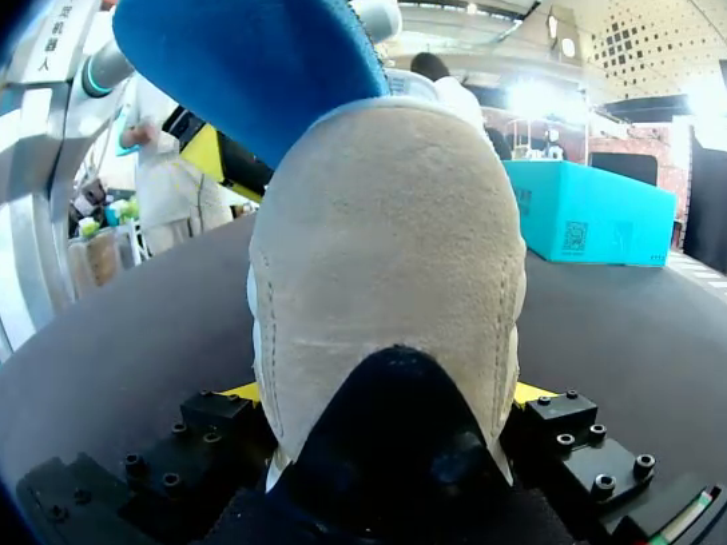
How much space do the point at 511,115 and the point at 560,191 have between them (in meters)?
5.762

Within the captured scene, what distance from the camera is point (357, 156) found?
0.063 m

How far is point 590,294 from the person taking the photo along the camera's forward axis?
224mm

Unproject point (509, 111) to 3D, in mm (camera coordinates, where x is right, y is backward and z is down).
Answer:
(2865, -4449, -3303)

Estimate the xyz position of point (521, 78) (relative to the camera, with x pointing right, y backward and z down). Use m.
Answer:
(3.129, -4.085, -4.071)

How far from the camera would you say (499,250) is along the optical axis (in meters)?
0.063

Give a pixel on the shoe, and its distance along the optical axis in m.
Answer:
(393, 258), 0.061 m

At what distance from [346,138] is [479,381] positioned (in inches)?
2.68

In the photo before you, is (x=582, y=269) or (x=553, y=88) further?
(x=553, y=88)

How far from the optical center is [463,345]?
6.0cm

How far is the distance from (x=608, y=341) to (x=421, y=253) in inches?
8.05

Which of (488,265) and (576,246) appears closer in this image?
(488,265)

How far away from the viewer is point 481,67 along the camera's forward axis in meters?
4.388

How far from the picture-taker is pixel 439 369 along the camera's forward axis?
57 millimetres

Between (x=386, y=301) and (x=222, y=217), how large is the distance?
38.57 inches

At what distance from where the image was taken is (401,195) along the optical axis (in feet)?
0.201

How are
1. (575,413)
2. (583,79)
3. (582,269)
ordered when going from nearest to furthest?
1. (575,413)
2. (582,269)
3. (583,79)

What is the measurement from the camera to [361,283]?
6.1 cm
